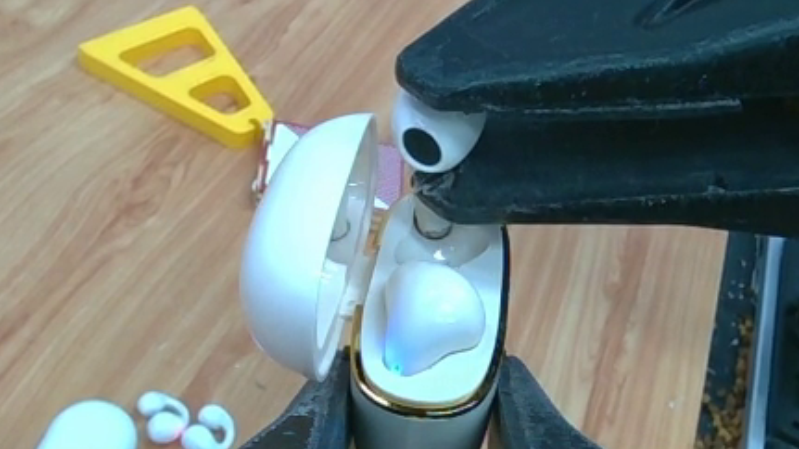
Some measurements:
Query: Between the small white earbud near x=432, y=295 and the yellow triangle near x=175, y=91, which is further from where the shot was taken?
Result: yellow triangle
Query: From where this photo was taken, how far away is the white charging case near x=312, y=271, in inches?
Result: 4.2
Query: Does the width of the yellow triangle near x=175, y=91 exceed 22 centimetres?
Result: Nope.
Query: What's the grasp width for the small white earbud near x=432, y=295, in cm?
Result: 1.4
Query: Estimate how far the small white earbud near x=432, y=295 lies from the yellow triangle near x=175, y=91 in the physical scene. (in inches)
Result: 18.2
